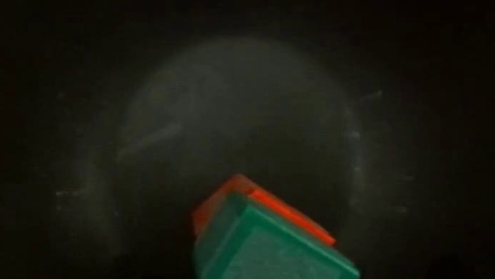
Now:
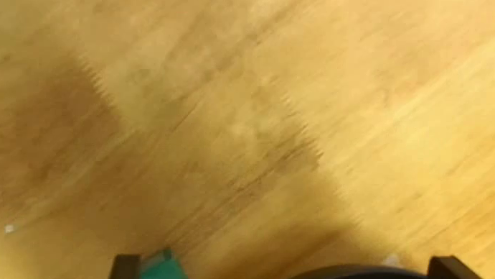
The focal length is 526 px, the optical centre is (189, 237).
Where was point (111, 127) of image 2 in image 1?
out of view
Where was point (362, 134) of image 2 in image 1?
out of view
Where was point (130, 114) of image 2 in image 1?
out of view
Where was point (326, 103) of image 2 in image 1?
out of view
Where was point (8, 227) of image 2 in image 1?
out of view
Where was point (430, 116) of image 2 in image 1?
out of view
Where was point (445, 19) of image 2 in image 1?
out of view
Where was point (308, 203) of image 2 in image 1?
out of view
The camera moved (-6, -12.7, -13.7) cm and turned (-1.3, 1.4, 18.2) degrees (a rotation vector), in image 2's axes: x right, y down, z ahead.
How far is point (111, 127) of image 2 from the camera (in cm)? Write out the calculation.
In image 1: out of view, so can't triangulate
Depth: about 29.5 cm
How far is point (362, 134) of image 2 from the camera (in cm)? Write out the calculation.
In image 1: out of view, so can't triangulate
Depth: about 31.1 cm
